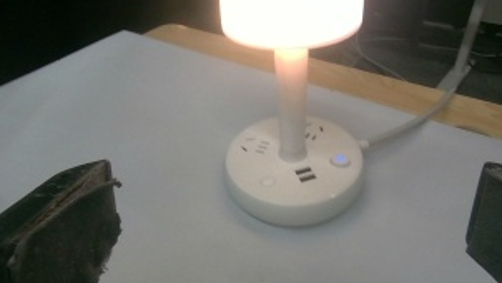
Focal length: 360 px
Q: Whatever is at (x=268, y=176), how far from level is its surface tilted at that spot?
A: 2°
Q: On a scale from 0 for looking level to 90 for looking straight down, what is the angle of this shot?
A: 39°
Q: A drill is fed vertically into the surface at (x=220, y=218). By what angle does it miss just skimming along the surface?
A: 90°
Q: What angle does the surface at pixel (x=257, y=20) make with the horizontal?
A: 76°
